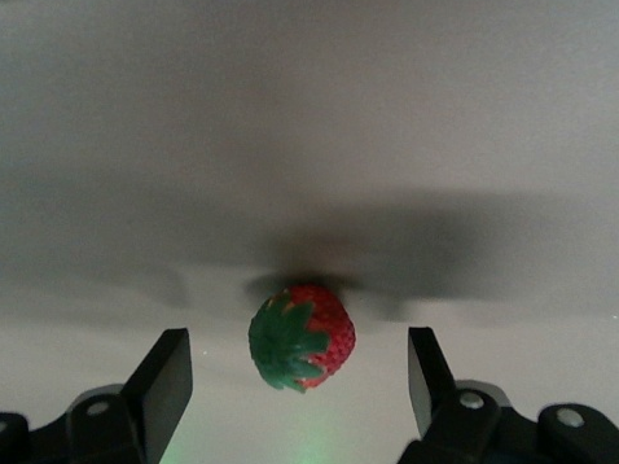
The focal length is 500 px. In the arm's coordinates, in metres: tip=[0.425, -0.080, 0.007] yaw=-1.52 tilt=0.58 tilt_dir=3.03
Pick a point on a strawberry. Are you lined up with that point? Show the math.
Strawberry: pixel (301, 337)
Going straight down, the gripper lands at: (299, 346)
Offset right in the image ≈ 0.003 m
Offset up in the image ≈ 0.015 m
Image right, in the arm's axes = (cos(yaw), sin(yaw)) = (cos(-1.52), sin(-1.52)) = (0.051, -0.999)
Image up, in the arm's axes = (-sin(yaw), cos(yaw)) = (0.999, 0.051)
Move = offset right × image right + offset up × image up = 0.003 × (0.051, -0.999) + 0.015 × (0.999, 0.051) = (0.015, -0.002) m
New position = tip + move = (0.425, -0.080) + (0.015, -0.002) = (0.440, -0.082) m
Length of the move = √(0.015² + (-0.002)²) = 0.015 m
Lined up (within 0.02 m)? 0.015 < 0.02, so yes
